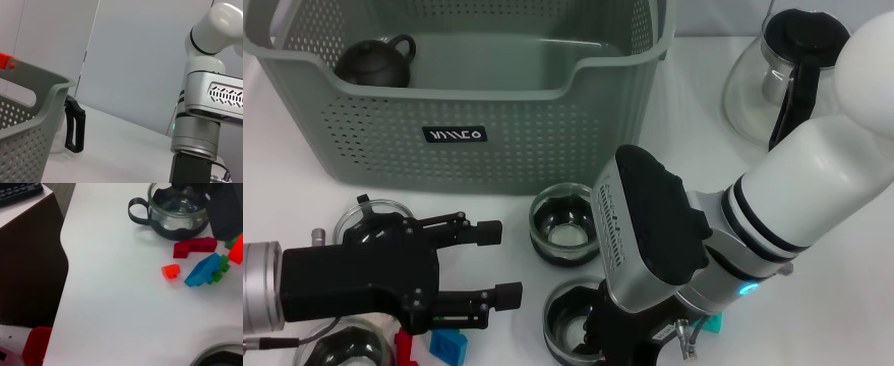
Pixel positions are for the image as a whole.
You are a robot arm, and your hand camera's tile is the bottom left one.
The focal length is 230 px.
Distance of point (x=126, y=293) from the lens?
9.9 in

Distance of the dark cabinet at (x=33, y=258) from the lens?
28.1 in

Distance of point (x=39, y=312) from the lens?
34.1 in

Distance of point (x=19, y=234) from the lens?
24.9 in

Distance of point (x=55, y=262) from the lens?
31.5 in

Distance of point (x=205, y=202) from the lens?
10.7 in

